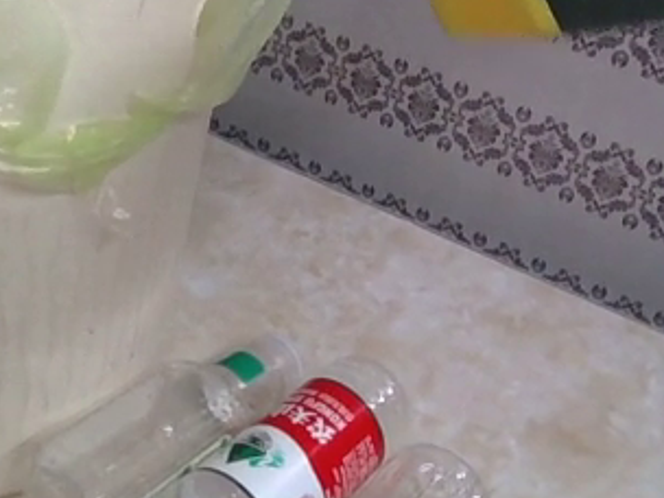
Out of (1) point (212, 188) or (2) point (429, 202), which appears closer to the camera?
(1) point (212, 188)

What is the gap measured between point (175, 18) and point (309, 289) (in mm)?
335

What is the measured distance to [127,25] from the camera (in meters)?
0.314

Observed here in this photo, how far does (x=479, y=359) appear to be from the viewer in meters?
0.612

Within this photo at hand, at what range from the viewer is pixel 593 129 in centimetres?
70.3

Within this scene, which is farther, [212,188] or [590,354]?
[212,188]

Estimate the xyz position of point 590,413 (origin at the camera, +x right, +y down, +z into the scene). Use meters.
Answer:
(0.178, 0.113, 0.586)

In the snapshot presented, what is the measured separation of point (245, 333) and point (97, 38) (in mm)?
314

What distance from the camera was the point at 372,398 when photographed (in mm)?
474

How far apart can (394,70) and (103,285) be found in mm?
437

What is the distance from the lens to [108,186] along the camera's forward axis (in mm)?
358

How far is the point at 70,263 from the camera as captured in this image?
37.4 centimetres

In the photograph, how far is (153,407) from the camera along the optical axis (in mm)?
464

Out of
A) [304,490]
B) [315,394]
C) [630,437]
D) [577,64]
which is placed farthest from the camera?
[577,64]

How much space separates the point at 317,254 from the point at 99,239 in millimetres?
313

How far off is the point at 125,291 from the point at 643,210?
0.471m

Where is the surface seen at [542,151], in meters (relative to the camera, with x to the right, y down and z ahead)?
(0.184, -0.085, 0.733)

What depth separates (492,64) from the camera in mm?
719

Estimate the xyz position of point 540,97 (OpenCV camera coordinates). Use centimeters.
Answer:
(17.7, -12.9, 71.2)

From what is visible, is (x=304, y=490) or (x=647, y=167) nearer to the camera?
(x=304, y=490)

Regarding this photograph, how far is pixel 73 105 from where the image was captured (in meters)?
0.320

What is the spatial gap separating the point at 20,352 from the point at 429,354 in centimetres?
29.6

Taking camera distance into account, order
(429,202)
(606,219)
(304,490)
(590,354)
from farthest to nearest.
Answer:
(429,202), (606,219), (590,354), (304,490)
